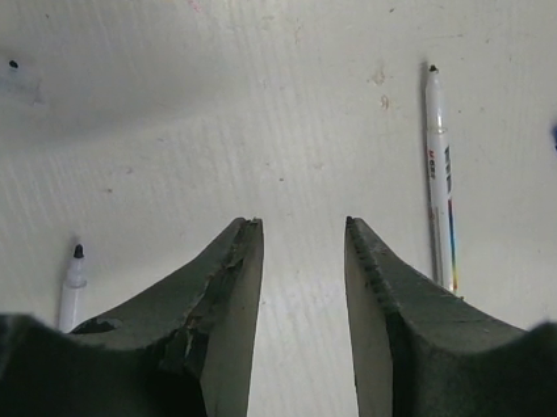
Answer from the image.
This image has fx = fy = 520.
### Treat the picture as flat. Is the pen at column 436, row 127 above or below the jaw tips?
above

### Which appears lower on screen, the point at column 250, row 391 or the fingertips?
the point at column 250, row 391

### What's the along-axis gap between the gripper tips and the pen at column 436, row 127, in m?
about 0.086 m

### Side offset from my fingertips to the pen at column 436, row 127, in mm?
62 mm to the right

